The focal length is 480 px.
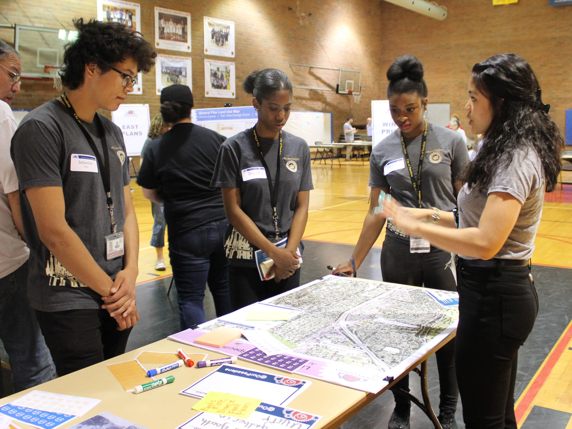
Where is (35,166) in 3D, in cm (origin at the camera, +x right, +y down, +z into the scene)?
(-70, -13, 134)

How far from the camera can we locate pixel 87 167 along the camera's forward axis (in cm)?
146

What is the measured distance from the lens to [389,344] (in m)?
1.38

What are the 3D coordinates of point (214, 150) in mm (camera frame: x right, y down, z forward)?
(-369, -330, 2477)

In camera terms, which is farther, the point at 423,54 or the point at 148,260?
the point at 423,54

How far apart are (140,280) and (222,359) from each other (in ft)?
10.9

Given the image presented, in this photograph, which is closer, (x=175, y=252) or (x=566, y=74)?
(x=175, y=252)

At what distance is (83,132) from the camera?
150 cm

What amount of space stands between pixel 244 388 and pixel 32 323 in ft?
3.82

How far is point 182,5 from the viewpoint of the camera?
1169 cm

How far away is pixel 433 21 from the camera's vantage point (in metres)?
16.7

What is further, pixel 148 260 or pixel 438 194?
pixel 148 260

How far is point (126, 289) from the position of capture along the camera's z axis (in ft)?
5.01

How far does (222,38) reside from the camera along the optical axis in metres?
12.7

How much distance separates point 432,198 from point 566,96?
15318 millimetres

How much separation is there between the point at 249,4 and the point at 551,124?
13527 millimetres

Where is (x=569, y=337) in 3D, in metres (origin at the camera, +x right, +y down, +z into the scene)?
(1.76, 0.76, 2.98)

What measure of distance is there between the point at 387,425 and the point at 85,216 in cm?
156

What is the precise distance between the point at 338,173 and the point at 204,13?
5.43 metres

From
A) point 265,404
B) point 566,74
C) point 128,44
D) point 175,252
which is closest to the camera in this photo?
point 265,404

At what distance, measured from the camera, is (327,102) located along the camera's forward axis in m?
16.7

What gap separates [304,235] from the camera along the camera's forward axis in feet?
20.5

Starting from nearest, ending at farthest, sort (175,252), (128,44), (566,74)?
(128,44), (175,252), (566,74)
